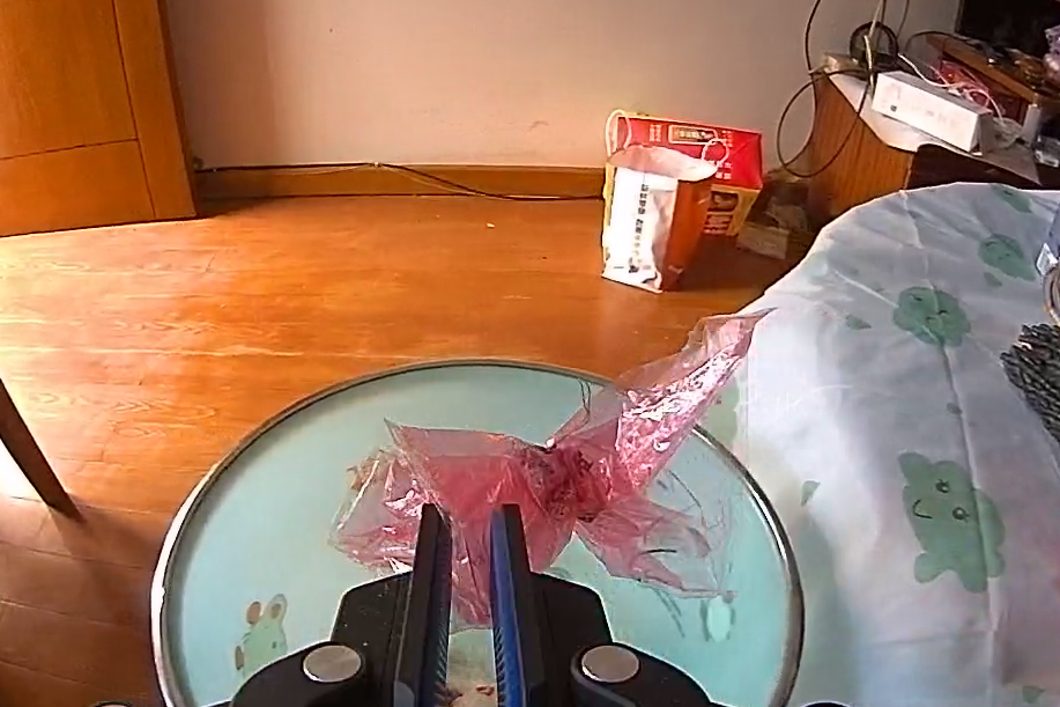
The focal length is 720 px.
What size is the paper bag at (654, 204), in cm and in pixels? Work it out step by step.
Physical size ≈ 29.9 cm
Edges: (638, 286), (666, 148)
Apparent size = √((666 - 638)² + (286 - 148)²) = 141 px
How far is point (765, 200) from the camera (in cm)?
170.2
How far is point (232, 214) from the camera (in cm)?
174.2
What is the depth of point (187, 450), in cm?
111.4
